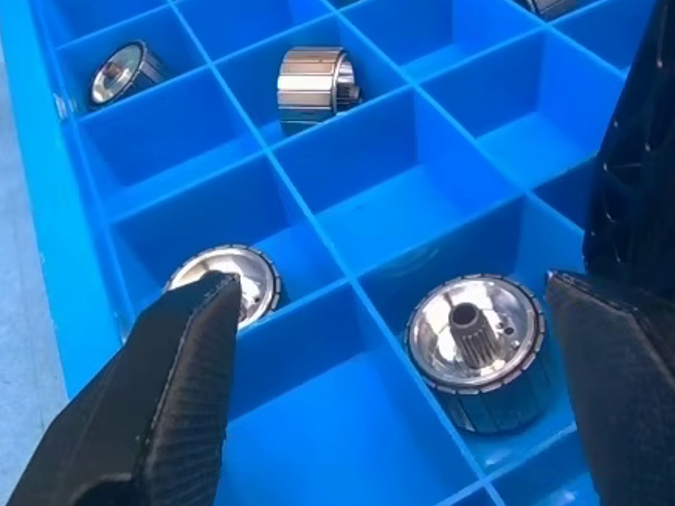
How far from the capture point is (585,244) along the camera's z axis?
0.494 ft

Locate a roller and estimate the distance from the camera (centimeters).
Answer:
[475, 354], 14.3 centimeters

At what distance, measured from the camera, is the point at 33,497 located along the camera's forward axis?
2.39 inches

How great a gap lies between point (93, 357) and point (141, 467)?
70 mm

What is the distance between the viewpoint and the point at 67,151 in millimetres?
172

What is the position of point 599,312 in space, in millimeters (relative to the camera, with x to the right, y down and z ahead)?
(37, 8, 86)

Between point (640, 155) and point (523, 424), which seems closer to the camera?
point (640, 155)

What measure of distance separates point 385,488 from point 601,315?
86 mm

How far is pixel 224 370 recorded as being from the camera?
0.09m

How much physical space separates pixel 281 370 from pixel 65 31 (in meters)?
0.21

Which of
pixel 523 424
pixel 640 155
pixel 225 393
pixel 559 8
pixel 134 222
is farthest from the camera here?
pixel 559 8

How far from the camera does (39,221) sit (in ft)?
0.51

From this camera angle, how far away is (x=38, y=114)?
186 mm

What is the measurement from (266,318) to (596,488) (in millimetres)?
87

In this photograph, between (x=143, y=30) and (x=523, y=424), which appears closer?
(x=523, y=424)

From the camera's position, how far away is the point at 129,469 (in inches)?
2.40

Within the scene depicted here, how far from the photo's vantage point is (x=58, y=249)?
5.82 inches

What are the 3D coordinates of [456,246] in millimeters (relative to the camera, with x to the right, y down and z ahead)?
(32, -2, 164)
